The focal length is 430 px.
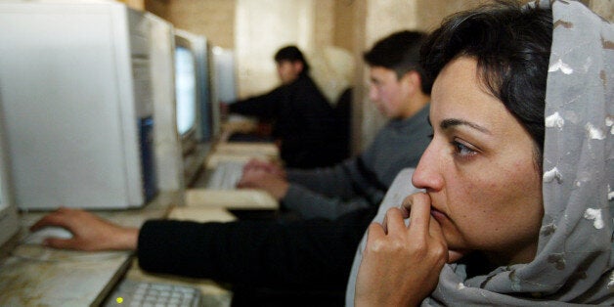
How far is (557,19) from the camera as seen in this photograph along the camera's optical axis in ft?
1.45

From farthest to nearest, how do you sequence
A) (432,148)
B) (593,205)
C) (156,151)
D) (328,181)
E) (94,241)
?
1. (328,181)
2. (156,151)
3. (94,241)
4. (432,148)
5. (593,205)

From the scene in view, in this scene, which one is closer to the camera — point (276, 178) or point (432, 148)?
point (432, 148)

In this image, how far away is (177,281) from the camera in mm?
852

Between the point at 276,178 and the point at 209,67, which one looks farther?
the point at 209,67

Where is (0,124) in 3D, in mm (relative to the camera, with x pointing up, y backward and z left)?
(48, -712, 512)

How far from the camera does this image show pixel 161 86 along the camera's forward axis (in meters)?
1.16

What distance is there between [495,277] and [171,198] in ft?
2.83

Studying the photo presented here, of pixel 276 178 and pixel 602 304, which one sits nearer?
pixel 602 304

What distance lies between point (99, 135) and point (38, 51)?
0.68ft

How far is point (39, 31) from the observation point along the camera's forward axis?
88 centimetres

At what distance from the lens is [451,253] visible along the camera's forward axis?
620mm

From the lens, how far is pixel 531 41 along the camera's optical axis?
0.47 metres

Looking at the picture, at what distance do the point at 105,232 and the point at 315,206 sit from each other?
774mm

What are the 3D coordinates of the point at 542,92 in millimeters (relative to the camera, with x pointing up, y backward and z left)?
(65, -452, -249)

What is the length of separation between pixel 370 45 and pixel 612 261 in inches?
33.9

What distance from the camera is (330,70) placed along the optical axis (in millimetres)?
2217

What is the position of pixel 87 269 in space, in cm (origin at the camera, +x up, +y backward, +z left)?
(-21, -75, 39)

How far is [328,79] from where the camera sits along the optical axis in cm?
234

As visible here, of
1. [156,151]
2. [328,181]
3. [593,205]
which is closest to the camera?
[593,205]

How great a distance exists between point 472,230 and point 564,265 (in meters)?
0.10

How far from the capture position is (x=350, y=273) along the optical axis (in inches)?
33.8

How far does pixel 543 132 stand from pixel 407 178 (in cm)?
34
